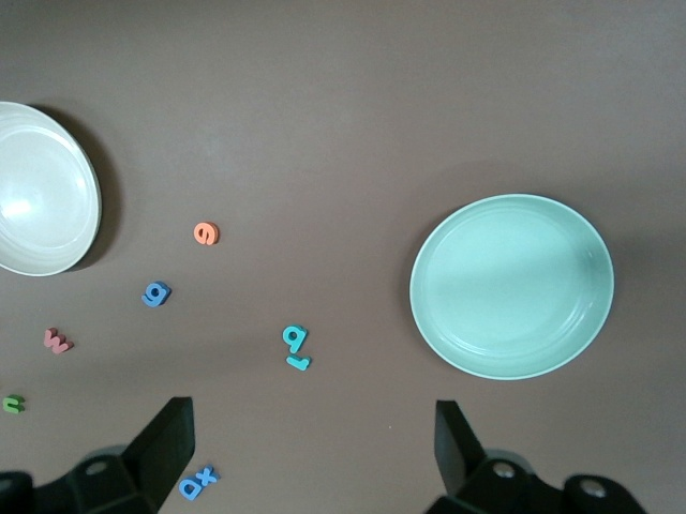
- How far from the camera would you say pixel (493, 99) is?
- Somewhere near 40.0 centimetres.
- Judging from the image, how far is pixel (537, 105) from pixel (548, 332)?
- Around 23.4 centimetres.
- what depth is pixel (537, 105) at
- 39.5 centimetres, roughly.
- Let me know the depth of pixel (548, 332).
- It's roughly 44.2 centimetres from the lens.
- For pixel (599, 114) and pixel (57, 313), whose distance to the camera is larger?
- Farther: pixel (57, 313)
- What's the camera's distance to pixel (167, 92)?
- Estimated at 44.7 centimetres.
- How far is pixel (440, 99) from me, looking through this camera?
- 40.7 centimetres from the camera.
